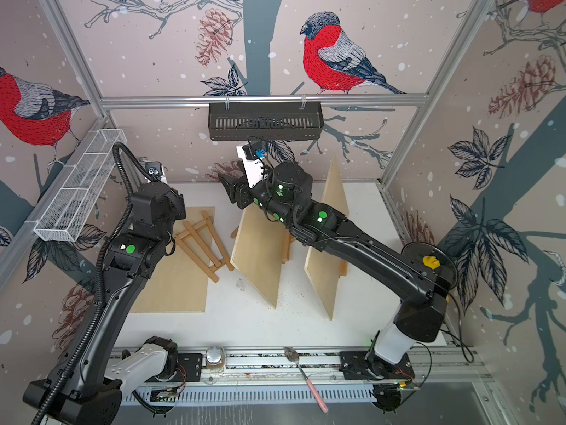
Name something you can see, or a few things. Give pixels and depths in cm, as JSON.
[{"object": "black hanging basket", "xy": [225, 123], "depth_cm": 94.9}]
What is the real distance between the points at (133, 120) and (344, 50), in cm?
81.5
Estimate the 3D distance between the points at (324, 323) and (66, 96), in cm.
109.2
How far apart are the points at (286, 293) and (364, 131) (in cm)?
72.8
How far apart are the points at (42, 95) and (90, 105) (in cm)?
21.2
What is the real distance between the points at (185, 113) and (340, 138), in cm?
65.3
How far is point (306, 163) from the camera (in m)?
1.200
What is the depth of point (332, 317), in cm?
79.1
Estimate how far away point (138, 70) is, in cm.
89.6
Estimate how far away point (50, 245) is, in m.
0.738
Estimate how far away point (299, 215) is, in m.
0.487
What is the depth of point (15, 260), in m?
0.581
